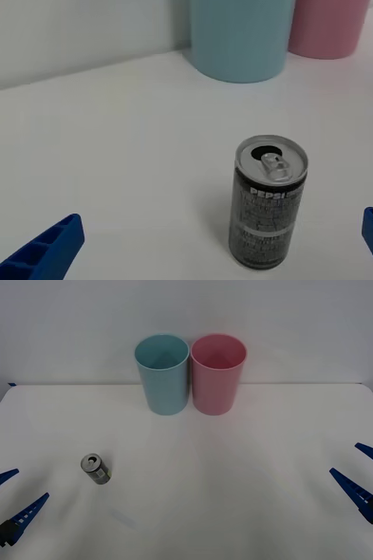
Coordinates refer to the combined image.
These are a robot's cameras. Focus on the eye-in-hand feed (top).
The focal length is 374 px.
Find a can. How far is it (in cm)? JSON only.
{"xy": [269, 202], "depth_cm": 25.7}
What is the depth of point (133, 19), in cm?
57.0
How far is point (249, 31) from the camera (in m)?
0.503
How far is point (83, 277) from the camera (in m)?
0.296
